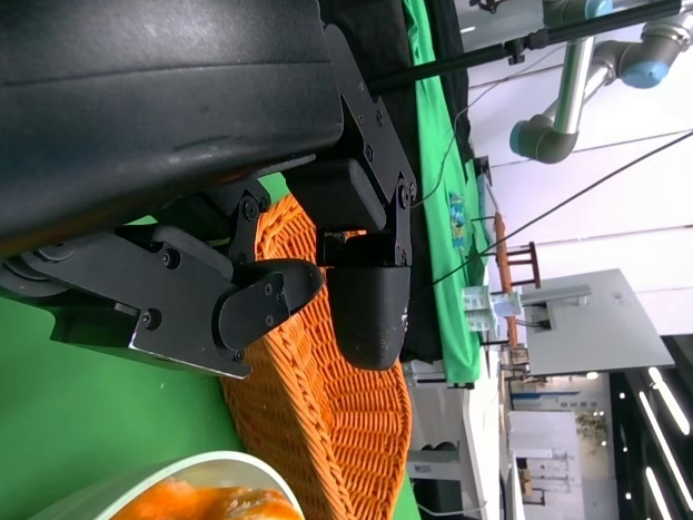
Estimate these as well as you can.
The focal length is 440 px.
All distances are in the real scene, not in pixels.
For the log: distance between point (373, 278) and point (577, 469)?
567.8 cm.
In terms of distance from the camera, by what margin does point (577, 469) exceed point (118, 218)?
460.7 cm.
How far is point (489, 371) located from point (167, 322)?
161.5 cm.
how far is point (118, 218) from point (572, 67) in real life
131.5 cm.
Find the depth of point (167, 322).
8.8 cm.
Give me the range from the camera to point (373, 278).
12.6 cm.
How far does the camera sit from point (572, 67)?
111.5 cm.
Where along the depth axis is point (577, 116), counting from the camera?
120.7 cm.
